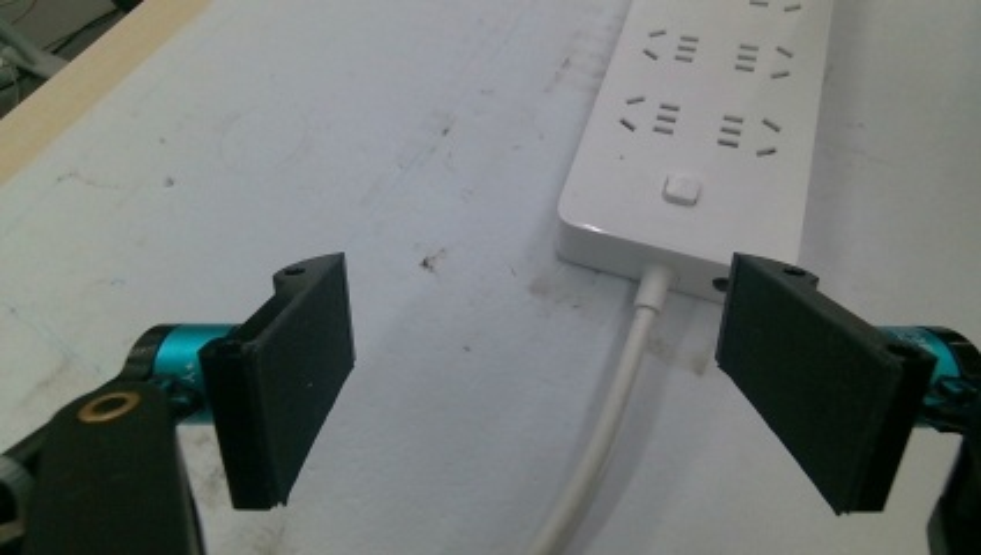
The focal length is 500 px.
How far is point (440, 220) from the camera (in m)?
0.23
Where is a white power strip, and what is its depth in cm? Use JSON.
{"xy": [686, 190], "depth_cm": 18.8}
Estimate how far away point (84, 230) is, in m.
0.25
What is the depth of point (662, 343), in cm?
19.2
